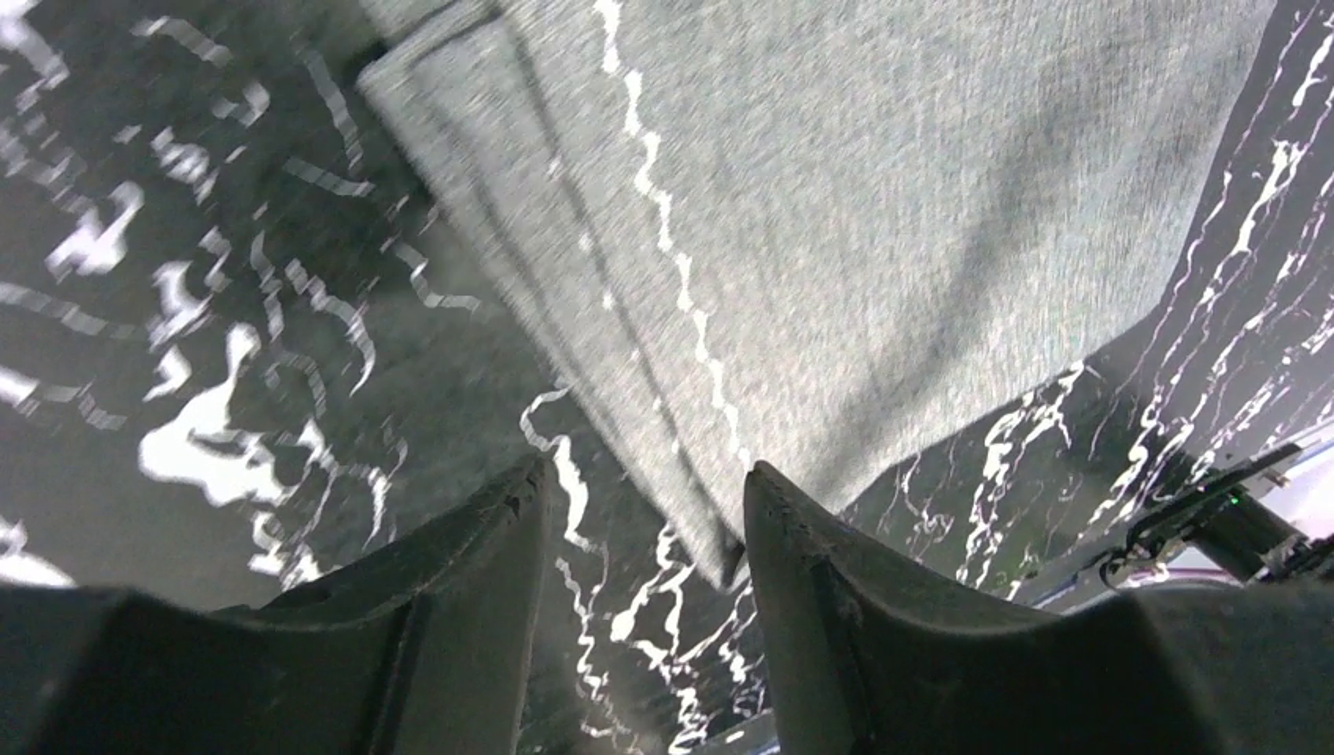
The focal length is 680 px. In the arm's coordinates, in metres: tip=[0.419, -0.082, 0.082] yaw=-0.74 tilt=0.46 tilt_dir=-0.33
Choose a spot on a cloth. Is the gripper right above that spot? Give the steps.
Cloth: pixel (817, 211)
Spot straight below the gripper: (552, 314)
Offset right in the picture ~ 0.087 m
Offset up in the picture ~ 0.014 m
Picture right, in the arm's axes = (cos(yaw), sin(yaw)) = (cos(-0.74), sin(-0.74)) = (0.738, -0.674)
Picture up, in the arm's axes = (-sin(yaw), cos(yaw)) = (0.674, 0.738)
Move = offset right * picture right + offset up * picture up = 0.087 * (0.738, -0.674) + 0.014 * (0.674, 0.738) = (0.074, -0.048) m
Target = tip + move = (0.419, -0.082) + (0.074, -0.048) = (0.493, -0.130) m
Distance to move = sqrt(0.074**2 + (-0.048)**2) = 0.088 m
Lined up (within 0.02 m)? 0.088 >= 0.02, so no
